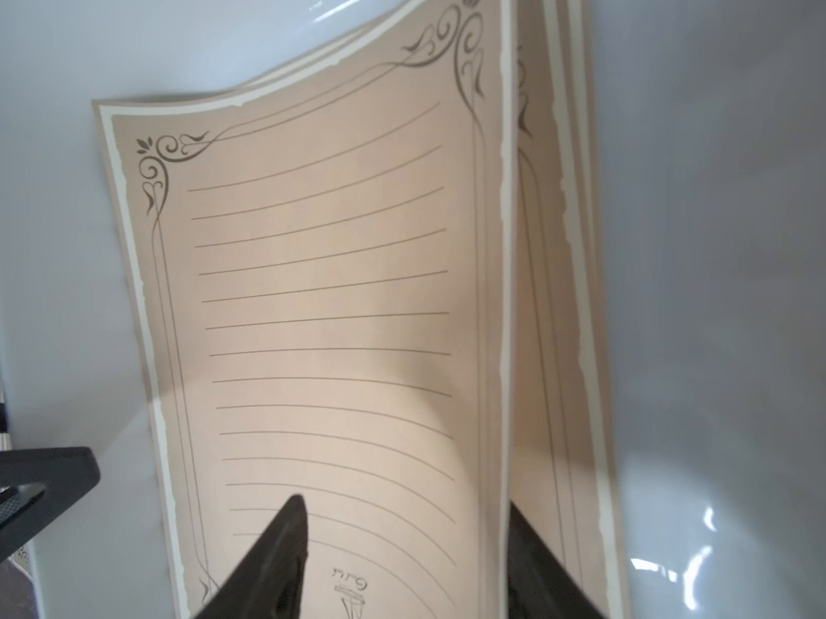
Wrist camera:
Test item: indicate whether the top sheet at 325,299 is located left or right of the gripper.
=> Left.
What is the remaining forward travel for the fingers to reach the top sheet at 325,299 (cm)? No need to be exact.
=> 6 cm.
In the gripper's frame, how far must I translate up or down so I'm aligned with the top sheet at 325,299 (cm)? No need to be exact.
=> Up 3 cm.
